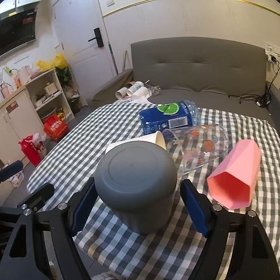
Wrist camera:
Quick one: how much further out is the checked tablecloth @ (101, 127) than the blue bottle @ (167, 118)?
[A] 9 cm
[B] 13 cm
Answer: B
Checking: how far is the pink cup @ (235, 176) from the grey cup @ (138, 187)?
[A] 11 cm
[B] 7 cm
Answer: A
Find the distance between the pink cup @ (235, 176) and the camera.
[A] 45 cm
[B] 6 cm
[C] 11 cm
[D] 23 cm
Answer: C
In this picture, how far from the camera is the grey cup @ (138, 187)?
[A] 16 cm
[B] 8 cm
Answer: B
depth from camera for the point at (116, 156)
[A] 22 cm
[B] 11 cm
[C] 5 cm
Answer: B
